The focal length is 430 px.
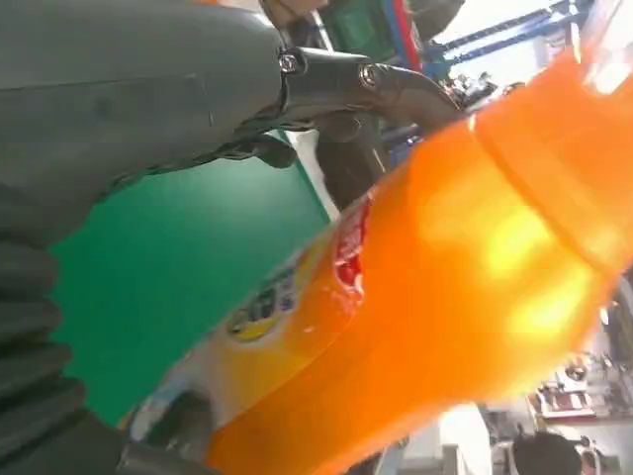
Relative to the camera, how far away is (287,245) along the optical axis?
2.295 ft

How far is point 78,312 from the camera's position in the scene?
362mm

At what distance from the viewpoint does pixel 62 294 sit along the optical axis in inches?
13.96

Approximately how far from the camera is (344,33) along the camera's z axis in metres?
1.956

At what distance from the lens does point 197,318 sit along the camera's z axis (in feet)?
1.578

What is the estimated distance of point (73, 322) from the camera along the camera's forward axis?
356mm

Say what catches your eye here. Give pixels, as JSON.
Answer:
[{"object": "bottle", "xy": [445, 286]}]
